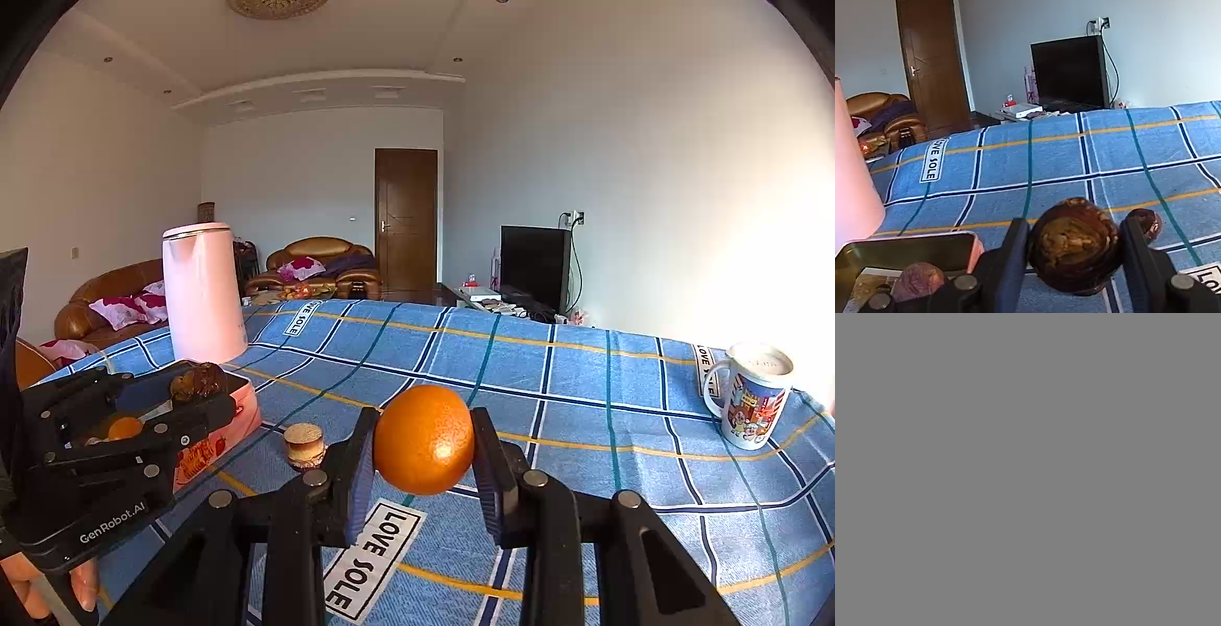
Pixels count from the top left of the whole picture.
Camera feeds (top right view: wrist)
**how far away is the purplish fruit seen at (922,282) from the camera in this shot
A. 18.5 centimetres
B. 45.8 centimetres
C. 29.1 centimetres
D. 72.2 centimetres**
A

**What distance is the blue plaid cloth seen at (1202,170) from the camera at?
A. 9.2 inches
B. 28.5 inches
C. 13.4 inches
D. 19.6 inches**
C

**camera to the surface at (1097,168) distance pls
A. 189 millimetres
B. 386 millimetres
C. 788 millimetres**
B

